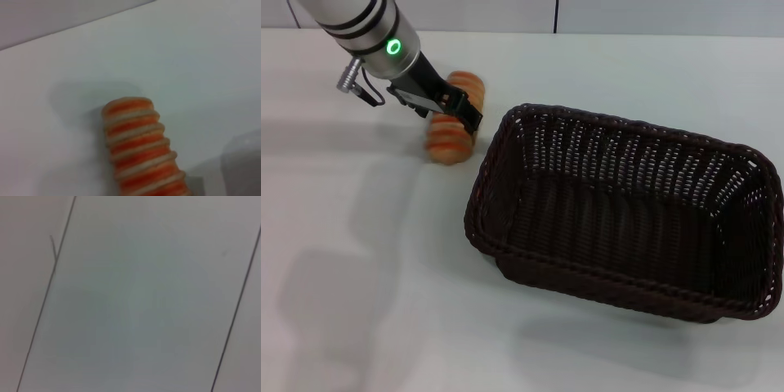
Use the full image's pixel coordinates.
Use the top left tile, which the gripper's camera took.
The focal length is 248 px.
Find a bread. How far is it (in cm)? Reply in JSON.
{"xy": [142, 151], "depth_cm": 22.7}
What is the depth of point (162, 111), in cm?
28.1
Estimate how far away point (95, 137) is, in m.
0.266
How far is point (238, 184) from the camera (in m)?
0.258
